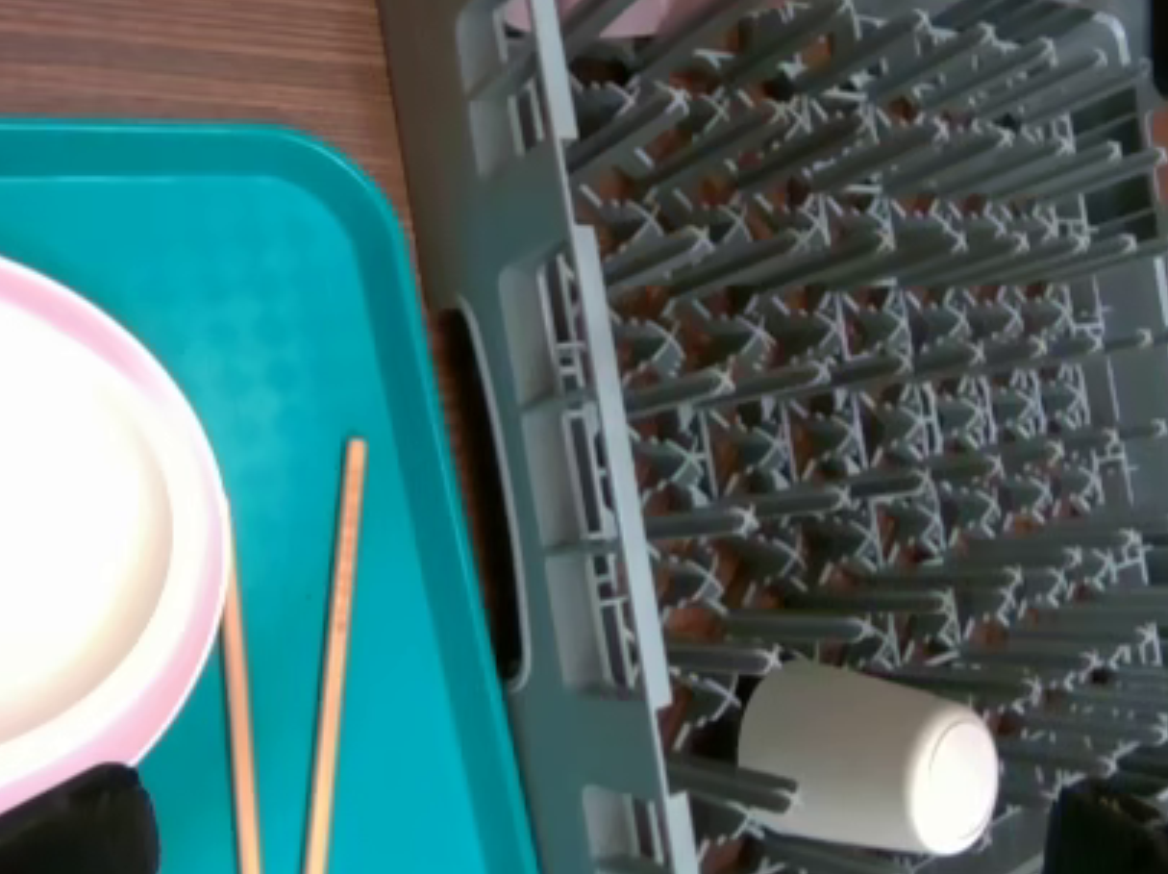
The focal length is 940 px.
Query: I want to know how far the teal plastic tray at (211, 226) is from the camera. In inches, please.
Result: I'd estimate 13.4 inches.
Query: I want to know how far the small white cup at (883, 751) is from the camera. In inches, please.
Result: I'd estimate 13.9 inches.
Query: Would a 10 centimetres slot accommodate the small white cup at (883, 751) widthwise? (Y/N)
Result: Y
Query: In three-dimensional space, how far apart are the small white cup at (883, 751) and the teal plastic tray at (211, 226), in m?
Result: Roughly 0.316 metres in a straight line.
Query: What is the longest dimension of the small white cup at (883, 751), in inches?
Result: 4.0 inches, roughly.
